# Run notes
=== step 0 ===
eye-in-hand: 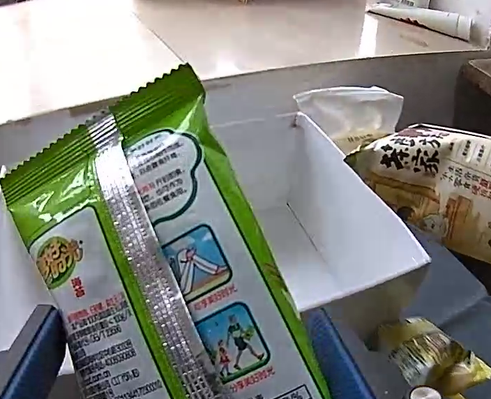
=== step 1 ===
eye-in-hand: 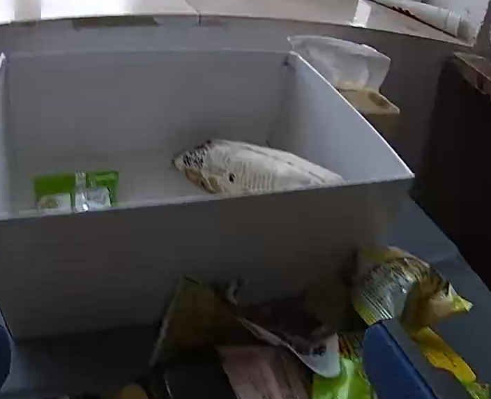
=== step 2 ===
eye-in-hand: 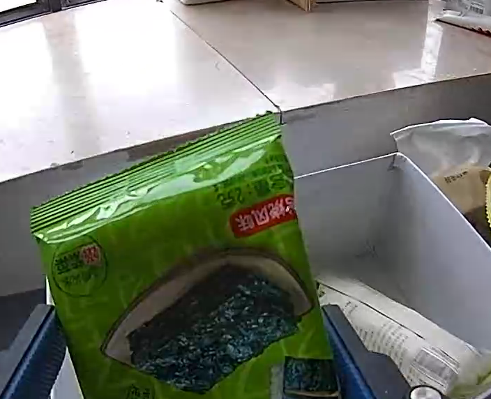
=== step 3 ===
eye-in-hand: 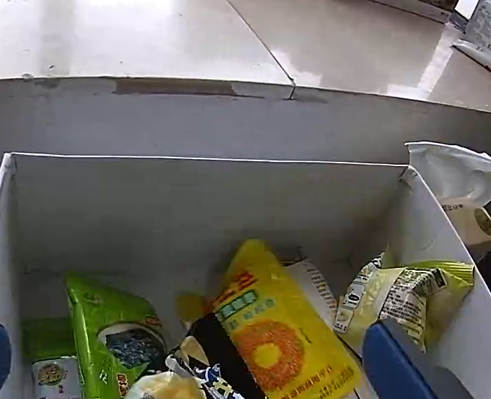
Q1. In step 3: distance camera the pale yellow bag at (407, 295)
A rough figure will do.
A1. 262 millimetres.

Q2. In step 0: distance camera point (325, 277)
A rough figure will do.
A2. 413 millimetres.

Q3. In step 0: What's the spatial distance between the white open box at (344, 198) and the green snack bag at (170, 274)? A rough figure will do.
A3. 290 millimetres.

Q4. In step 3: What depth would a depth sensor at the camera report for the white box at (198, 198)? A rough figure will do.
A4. 275 millimetres.

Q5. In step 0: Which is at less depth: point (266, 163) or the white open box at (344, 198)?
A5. The white open box at (344, 198).

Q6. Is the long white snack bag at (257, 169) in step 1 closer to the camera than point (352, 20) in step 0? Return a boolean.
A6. True

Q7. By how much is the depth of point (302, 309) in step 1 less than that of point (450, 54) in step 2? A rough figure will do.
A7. 184 millimetres.

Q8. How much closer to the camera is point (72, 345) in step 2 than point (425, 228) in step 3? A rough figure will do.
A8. 202 millimetres.

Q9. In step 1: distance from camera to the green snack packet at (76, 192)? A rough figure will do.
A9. 363 millimetres.

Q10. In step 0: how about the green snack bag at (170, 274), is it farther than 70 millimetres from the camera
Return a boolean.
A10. True

